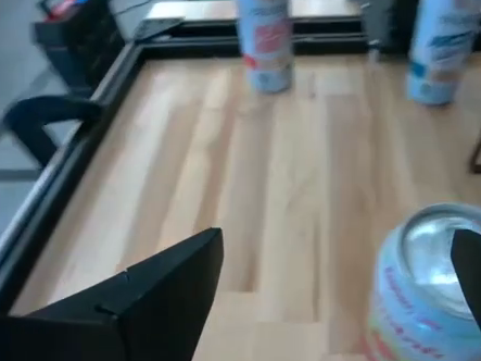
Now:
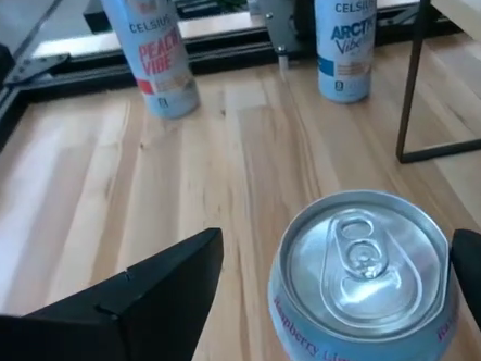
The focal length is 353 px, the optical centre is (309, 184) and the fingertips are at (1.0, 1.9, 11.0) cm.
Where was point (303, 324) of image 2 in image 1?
[409, 291]
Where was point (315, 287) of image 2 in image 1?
[417, 268]
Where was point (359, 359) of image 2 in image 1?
[440, 324]
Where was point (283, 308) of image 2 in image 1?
[395, 276]
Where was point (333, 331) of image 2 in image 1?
[427, 300]
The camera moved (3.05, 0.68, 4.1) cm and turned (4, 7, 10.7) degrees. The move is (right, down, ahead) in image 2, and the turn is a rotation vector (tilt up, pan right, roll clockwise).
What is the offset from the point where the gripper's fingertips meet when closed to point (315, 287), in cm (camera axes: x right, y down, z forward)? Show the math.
Match in image 1: (417, 268)
Lens distortion: small
Without the rotation = (417, 268) rotated by (-4, -7, -10.7) degrees = (389, 274)
Shift in x = 389 - 315 = 74 px
Pixels from centre = 389 - 309 = 80 px
Depth = (focal length · move right - pixels from centre · move ahead) / shift = (353 · 3.05 - 80 · 4.1) / 74 = (1076.65 - 328) / 74 = 748.65 / 74 = 10.1 cm
Right of the camera = (x - centre x) · depth / focal length = (315 - 309) · 10.1 / 353 = 0.2 cm
Down from the camera = (y - centre y) · depth / focal length = (287 - 184) · 10.1 / 353 = 2.9 cm
From the fingertips = (right, down, depth) - fingertips = (0.2, 2.9, 10.1) - (1.0, 1.9, 11.0) = (-0.8, 1.0, -0.9) cm
Between the fingers? yes
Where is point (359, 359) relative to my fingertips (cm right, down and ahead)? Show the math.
Match in image 1: (440, 324)
Lens distortion: small
Without the rotation = (440, 324) rotated by (-4, -7, -10.7) degrees = (421, 324)
Shift in x = 421 - 359 = 62 px
Pixels from centre = 421 - 309 = 112 px
Depth = (focal length · move right - pixels from centre · move ahead) / shift = (353 · 3.05 - 112 · 4.1) / 62 = (1076.65 - 459.2) / 62 = 617.45 / 62 = 10.0 cm
Right of the camera = (x - centre x) · depth / focal length = (359 - 309) · 10.0 / 353 = 1.4 cm
Down from the camera = (y - centre y) · depth / focal length = (359 - 184) · 10.0 / 353 = 5.0 cm
From the fingertips = (right, down, depth) - fingertips = (1.4, 5.0, 10.0) - (1.0, 1.9, 11.0) = (0.4, 3.1, -1.0) cm
Between the fingers? no
